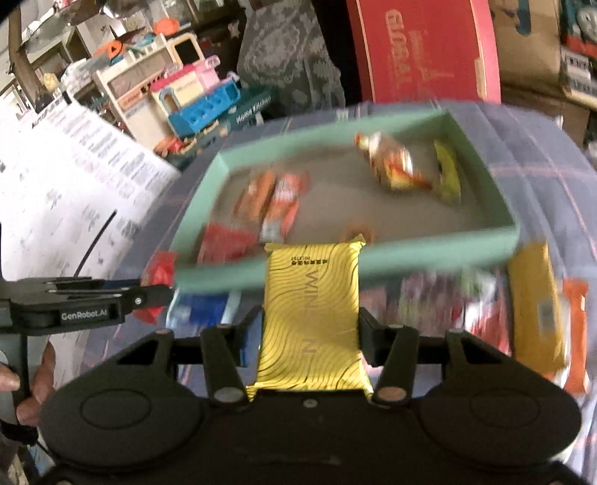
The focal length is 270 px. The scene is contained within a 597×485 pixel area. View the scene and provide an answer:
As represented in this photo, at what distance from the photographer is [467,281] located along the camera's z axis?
0.200m

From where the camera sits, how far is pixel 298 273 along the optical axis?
0.140 meters

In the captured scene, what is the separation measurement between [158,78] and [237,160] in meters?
0.652

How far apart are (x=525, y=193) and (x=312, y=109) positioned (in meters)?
0.925

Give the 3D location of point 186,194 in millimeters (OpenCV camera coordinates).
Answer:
(-245, -100, 505)

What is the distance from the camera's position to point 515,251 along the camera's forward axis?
23.5cm

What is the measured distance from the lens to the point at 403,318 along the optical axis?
7.78 inches

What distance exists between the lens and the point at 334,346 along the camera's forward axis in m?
0.120

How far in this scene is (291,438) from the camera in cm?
4.3

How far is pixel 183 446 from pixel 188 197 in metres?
0.518

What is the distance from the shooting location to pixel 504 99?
1.623ft

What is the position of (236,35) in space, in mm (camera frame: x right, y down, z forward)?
(-353, -1019, 1028)

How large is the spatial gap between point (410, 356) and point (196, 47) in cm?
118.0

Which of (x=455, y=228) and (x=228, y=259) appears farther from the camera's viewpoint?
(x=228, y=259)

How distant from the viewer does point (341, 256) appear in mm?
142

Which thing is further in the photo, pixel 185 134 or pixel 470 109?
pixel 185 134

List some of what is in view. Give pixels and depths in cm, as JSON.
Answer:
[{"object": "yellow-green bar", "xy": [448, 172], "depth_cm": 29.9}, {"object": "red packet", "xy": [224, 243], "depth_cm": 33.5}, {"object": "yellow wavy-lined snack bar", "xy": [312, 317], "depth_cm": 12.8}, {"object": "gold-orange wrapped snack", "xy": [392, 160], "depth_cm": 28.8}]

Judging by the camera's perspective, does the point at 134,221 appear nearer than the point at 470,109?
No
